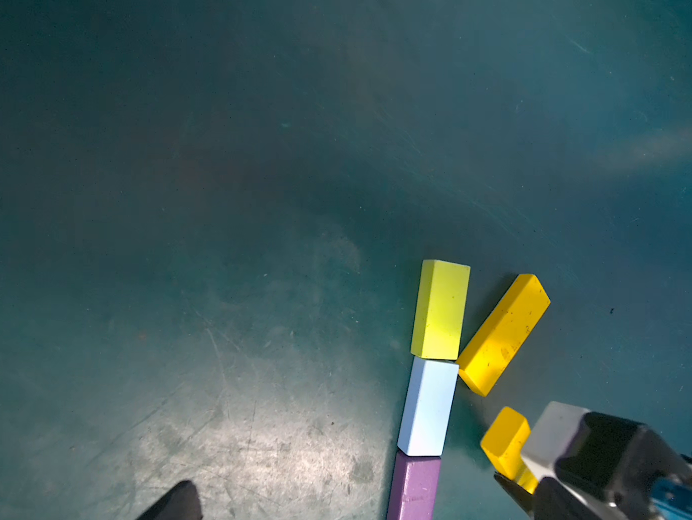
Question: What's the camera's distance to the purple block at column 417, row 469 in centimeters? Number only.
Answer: 22.2

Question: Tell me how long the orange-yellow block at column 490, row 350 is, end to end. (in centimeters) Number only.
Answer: 8.8

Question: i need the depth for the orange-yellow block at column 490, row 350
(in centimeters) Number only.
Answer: 23.7

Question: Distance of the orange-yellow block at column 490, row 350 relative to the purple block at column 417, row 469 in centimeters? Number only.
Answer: 9.0

